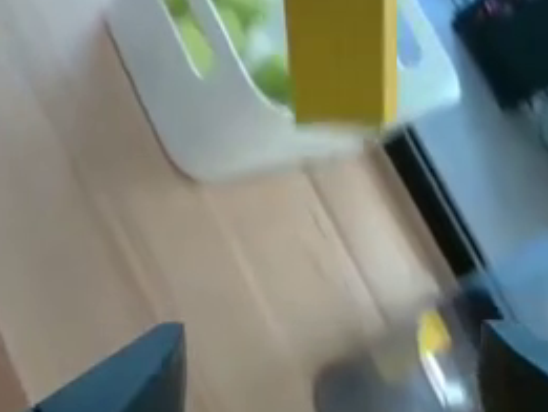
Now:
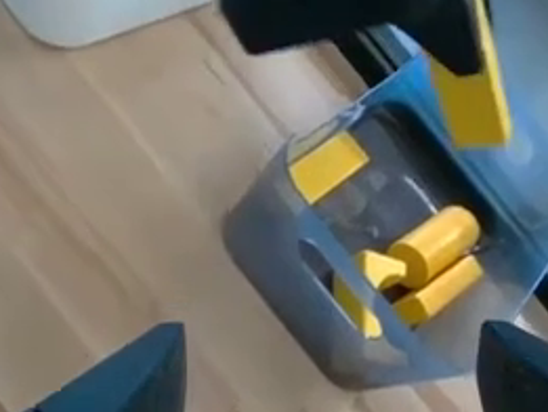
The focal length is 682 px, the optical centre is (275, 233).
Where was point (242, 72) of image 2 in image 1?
[344, 230]
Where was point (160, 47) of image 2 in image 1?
[279, 195]
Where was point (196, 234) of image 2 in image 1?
[290, 387]
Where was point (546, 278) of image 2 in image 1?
out of view
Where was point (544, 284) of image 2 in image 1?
out of view
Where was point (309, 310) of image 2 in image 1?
out of view
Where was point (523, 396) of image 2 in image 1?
on the gripper
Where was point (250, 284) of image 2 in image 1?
out of view
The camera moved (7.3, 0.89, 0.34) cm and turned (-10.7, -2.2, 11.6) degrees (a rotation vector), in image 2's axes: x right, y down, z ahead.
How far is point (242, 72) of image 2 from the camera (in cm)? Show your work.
Match in image 1: (344, 230)
Lens distortion: small
Without the rotation = (344, 230) rotated by (10.7, 2.2, -11.6) degrees = (357, 85)
Disparity in x = 357 - 242 = 115 px
Pixels from centre = 357 - 275 = 82 px
Depth = (focal length * move right - pixels from centre * move ahead) / disparity = (682 * 7.3 - 82 * 0.34) / 115 = (4978.6 - 27.88) / 115 = 4950.72 / 115 = 43.0 cm
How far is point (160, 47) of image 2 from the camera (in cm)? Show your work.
Match in image 1: (279, 195)
Lens distortion: small
Without the rotation = (279, 195) rotated by (10.7, 2.2, -11.6) degrees = (284, 62)
Disparity in x = 284 - 160 = 124 px
Pixels from centre = 284 - 275 = 9 px
Depth = (focal length * move right - pixels from centre * move ahead) / disparity = (682 * 7.3 - 9 * 0.34) / 124 = (4978.6 - 3.06) / 124 = 4975.54 / 124 = 40.1 cm
